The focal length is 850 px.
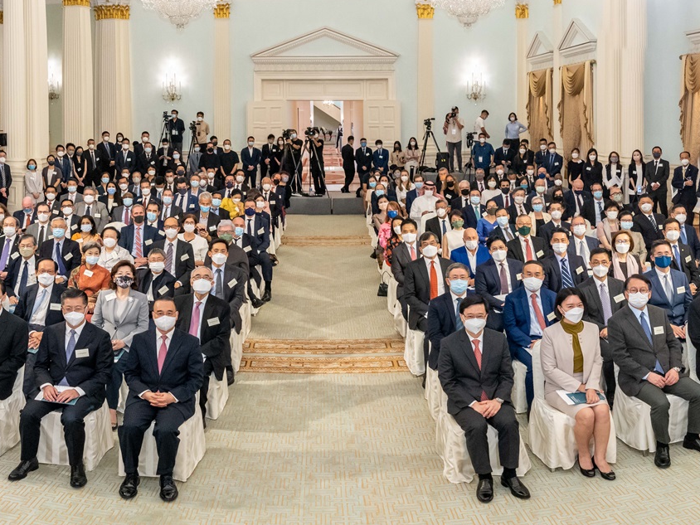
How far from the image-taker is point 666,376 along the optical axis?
6.58 meters

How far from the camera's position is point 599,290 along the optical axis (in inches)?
305

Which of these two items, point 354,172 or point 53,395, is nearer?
point 53,395

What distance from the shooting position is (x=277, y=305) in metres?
11.5

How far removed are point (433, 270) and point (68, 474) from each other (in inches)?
163

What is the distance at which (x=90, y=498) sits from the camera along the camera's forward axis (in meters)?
5.75

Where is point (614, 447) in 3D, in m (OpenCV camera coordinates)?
(1.93, 1.35, 6.19)

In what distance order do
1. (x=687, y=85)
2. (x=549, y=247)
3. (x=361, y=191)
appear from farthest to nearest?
(x=361, y=191) > (x=687, y=85) > (x=549, y=247)

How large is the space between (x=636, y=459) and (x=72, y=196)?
10872mm

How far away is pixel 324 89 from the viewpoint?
23.5 metres

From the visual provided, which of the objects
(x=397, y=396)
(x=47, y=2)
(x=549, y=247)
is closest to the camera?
(x=397, y=396)

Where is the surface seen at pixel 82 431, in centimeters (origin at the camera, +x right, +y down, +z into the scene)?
(-189, 119, 595)

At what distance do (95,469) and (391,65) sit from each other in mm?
18707

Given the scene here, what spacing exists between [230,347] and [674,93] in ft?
38.3

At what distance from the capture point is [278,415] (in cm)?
742

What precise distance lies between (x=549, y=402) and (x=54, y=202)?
9.17m

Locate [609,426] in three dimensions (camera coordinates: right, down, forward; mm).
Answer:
(1860, 1179, 6094)

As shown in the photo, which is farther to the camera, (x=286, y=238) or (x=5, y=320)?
(x=286, y=238)

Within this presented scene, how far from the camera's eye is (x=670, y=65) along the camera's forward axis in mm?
16404

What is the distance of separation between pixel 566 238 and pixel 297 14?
16.0 m

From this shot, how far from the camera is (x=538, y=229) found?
11413 millimetres

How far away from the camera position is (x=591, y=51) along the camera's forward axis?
60.9 feet

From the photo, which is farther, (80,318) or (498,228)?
(498,228)
